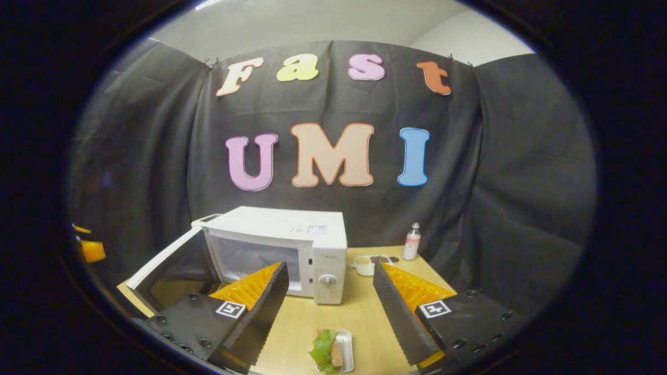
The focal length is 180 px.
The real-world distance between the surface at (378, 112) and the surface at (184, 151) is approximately one hundred eight centimetres.
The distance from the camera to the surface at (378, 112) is seventy-five centimetres.
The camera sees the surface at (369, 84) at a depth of seventy-two centimetres.
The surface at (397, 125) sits seventy-six centimetres from the camera.
